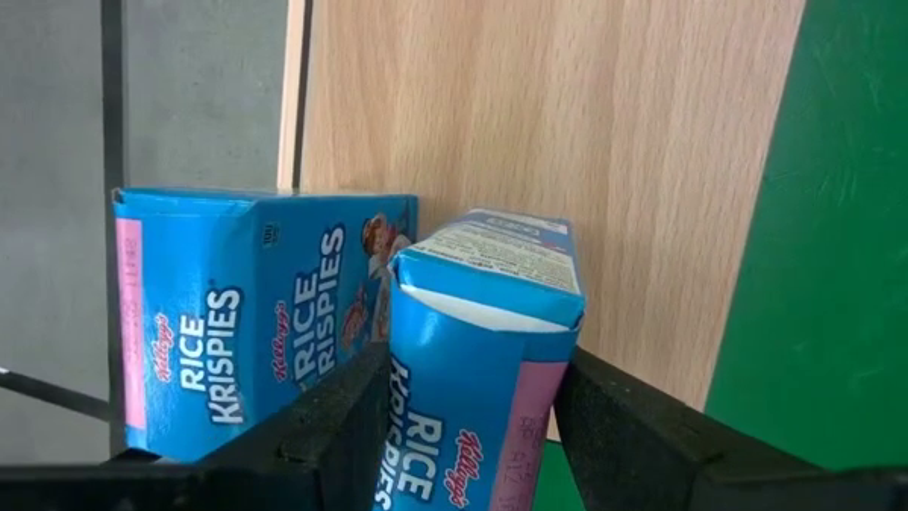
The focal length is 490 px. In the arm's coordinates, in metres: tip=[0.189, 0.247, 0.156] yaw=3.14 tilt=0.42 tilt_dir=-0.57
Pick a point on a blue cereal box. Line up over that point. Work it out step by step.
Blue cereal box: pixel (256, 273)
Going straight down, the gripper lands at: (472, 363)
Offset right in the image ≈ -0.050 m
Offset up in the image ≈ 0.020 m
Image right, in the arm's axes = (cos(yaw), sin(yaw)) = (cos(3.14), sin(3.14)) = (-1.000, 0.002)
Image up, in the arm's axes = (-sin(yaw), cos(yaw)) = (-0.002, -1.000)
Move = offset right * image right + offset up * image up = -0.050 * (-1.000, 0.002) + 0.020 * (-0.002, -1.000) = (0.050, -0.020) m
Target = tip + move = (0.189, 0.247) + (0.050, -0.020) = (0.239, 0.227) m
Length of the move = sqrt(0.050^2 + (-0.020)^2) = 0.054 m
Lined up before the move (within 0.02 m)? 0.054 >= 0.02, so no
